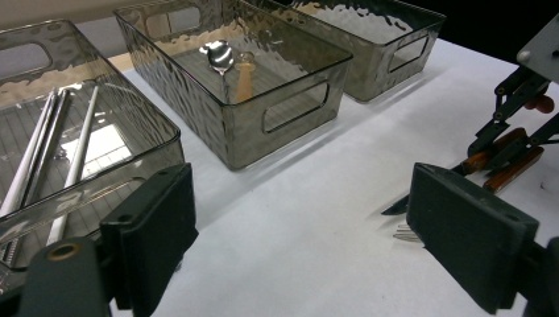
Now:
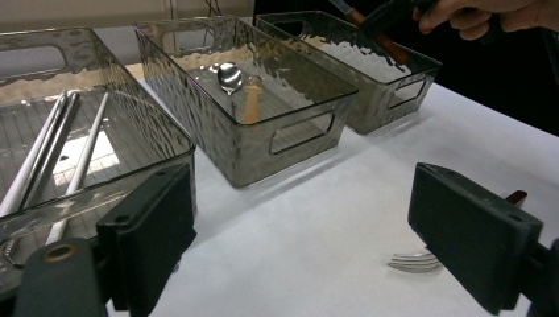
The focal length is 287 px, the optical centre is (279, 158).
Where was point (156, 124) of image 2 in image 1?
[143, 114]
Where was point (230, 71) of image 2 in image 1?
[220, 51]
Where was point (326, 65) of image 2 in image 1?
[319, 32]
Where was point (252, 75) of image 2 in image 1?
[243, 52]
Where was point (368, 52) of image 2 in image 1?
[365, 13]
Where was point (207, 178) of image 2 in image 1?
[203, 164]
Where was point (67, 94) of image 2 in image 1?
[58, 92]
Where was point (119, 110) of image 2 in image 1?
[110, 103]
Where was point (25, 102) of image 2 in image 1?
[18, 104]
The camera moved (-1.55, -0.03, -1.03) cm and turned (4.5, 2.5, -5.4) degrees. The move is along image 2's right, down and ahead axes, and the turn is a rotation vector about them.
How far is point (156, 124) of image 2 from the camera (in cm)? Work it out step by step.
In image 1: (143, 114)
Lens distortion: small
Without the rotation = (143, 114) rotated by (-4.5, -2.5, 5.4) degrees = (133, 123)
Shift in x = 133 - 156 = -23 px
Pixels from centre = 133 - 279 = -146 px
Depth = (focal length × move right - pixels from centre × move ahead) / shift = (287 × (-1.55) - (-146) × (-1.03)) / (-23) = (-444.85 - 150.38) / (-23) = -595.23 / (-23) = 25.9 cm
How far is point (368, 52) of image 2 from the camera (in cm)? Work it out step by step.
In image 1: (365, 13)
Lens distortion: small
Without the rotation = (365, 13) rotated by (-4.5, -2.5, 5.4) degrees = (360, 49)
Shift in x = 360 - 368 = -8 px, too small to triangulate
Depth ≈ 49.3 cm
